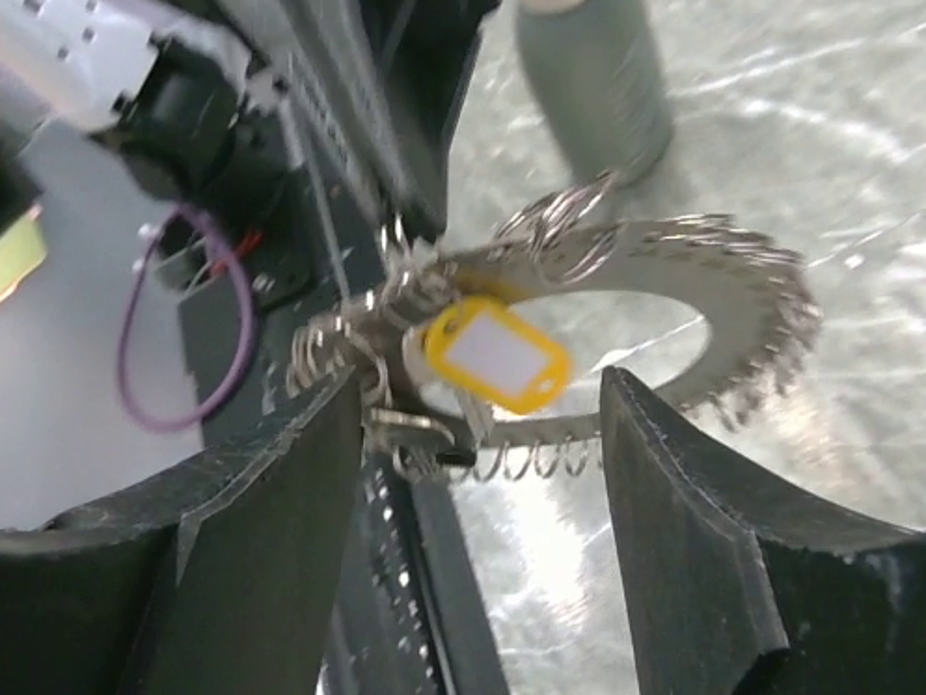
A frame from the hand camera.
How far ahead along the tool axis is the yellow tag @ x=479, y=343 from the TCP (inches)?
0.6
